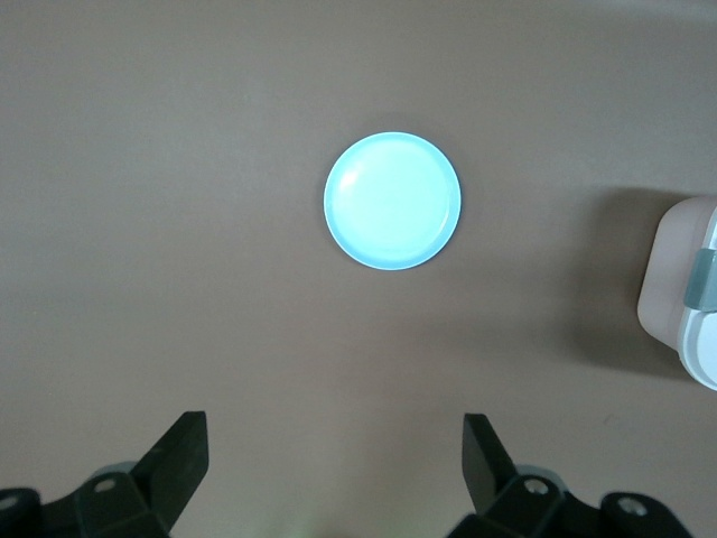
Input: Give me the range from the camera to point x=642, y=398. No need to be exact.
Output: 25 inches.
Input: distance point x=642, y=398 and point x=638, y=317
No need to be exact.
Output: 5 inches.
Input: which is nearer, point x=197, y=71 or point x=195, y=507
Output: Point x=197, y=71.
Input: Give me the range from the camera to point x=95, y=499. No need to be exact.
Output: 4 inches.
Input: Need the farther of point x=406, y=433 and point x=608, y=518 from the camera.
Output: Point x=406, y=433.
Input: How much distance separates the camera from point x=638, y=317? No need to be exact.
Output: 24 inches.
